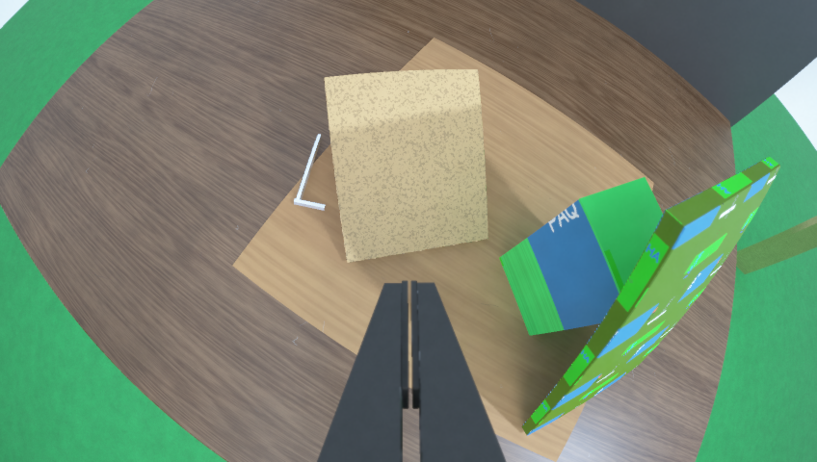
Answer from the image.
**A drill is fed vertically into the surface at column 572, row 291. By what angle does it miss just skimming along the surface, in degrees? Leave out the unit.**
0

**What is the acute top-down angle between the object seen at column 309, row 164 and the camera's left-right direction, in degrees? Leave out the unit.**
80

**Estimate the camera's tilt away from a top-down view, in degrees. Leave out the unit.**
21

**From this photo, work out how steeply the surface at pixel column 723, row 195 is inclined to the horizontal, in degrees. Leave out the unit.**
29

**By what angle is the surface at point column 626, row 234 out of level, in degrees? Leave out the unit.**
0

